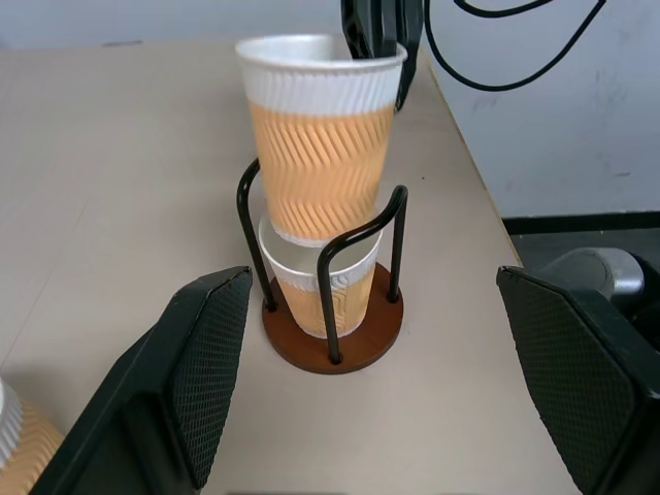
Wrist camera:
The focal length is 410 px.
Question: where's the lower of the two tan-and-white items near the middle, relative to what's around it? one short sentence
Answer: The lower paper cup is sitting in the holder, under the other cup.

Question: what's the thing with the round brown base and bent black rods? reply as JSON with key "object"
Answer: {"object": "cup holder"}

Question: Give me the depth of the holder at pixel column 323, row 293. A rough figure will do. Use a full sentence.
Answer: By my estimate, the holder at pixel column 323, row 293 is 221 millimetres from the camera.

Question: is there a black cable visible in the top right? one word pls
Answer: Yes

